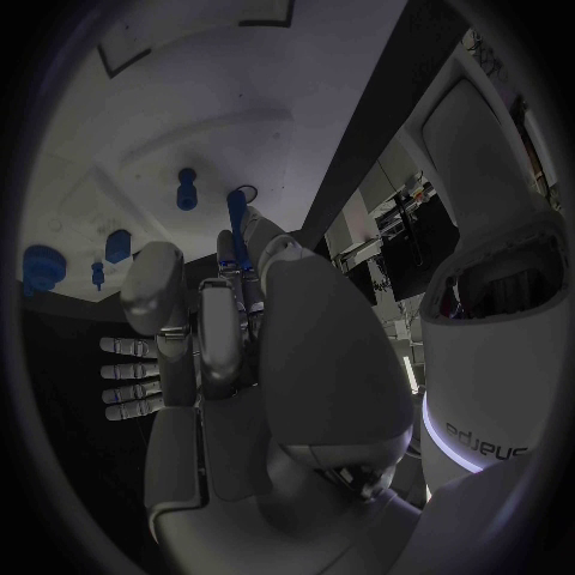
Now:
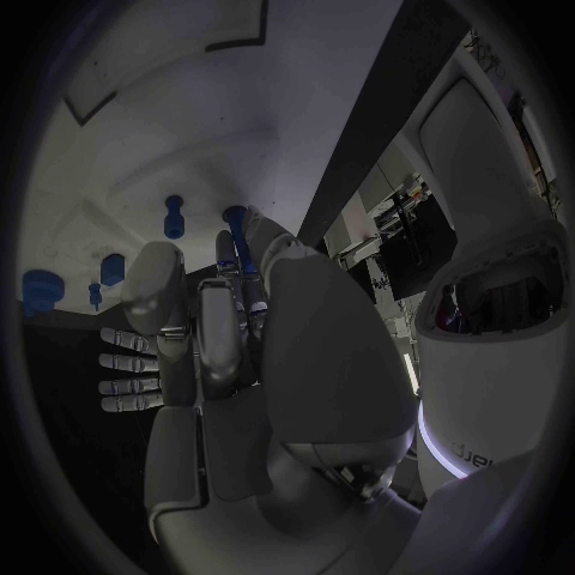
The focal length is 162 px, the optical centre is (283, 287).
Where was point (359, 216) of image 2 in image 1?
[361, 216]
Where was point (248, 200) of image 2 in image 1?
[259, 181]
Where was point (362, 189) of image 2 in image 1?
[363, 188]
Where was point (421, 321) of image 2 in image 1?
[425, 310]
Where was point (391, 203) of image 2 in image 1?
[392, 203]
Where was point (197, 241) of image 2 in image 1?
[206, 223]
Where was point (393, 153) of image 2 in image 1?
[395, 154]
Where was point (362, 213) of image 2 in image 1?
[363, 213]
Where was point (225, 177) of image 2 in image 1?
[239, 155]
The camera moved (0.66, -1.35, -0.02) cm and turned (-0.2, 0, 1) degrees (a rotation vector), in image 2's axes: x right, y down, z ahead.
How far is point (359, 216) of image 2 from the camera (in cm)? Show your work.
Match in image 1: (361, 216)
Lens distortion: too large to triangulate
Estimated depth ≈ 130.2 cm
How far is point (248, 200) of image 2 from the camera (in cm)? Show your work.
Match in image 1: (259, 181)
Lens distortion: too large to triangulate
Estimated depth ≈ 12.2 cm
